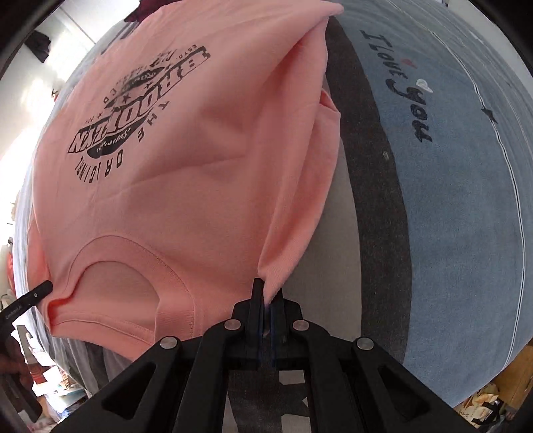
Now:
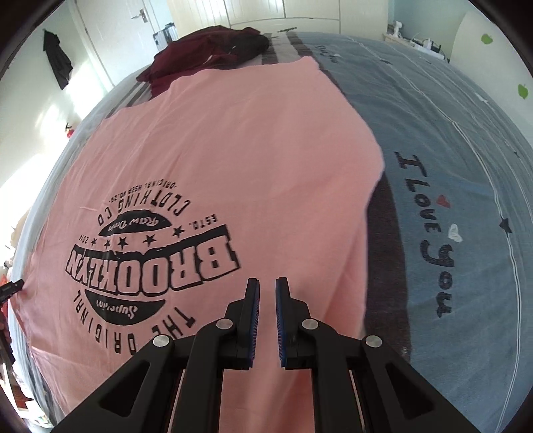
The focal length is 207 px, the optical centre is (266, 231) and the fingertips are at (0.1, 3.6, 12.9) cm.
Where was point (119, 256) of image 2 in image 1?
[122, 107]
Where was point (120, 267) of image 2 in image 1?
[123, 112]
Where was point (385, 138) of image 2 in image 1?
[352, 23]
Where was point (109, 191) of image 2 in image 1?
[113, 81]
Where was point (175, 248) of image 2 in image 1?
[165, 76]
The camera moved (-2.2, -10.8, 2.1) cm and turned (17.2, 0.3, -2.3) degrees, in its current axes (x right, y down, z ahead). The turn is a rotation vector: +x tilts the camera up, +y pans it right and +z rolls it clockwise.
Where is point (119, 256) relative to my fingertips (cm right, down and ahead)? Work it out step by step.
Same point in image 1: (122, 107)
Lens distortion: too large to triangulate
Estimated depth ≈ 17.7 cm
Right of the camera ≈ -15.6 cm
Down from the camera ≈ 2.6 cm
From the fingertips = (right, down, depth) - fingertips = (-15.6, 2.6, 17.7) - (0.1, 3.6, 12.9) = (-15.7, -1.0, 4.8) cm
Between the fingers? no
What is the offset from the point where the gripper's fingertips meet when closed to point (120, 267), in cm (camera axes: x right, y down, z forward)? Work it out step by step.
Same point in image 1: (123, 112)
Lens distortion: too large to triangulate
Estimated depth ≈ 17.1 cm
Right of the camera ≈ -15.0 cm
Down from the camera ≈ 3.6 cm
From the fingertips = (right, down, depth) - fingertips = (-15.0, 3.6, 17.1) - (0.1, 3.6, 12.9) = (-15.1, 0.0, 4.2) cm
Between the fingers? no
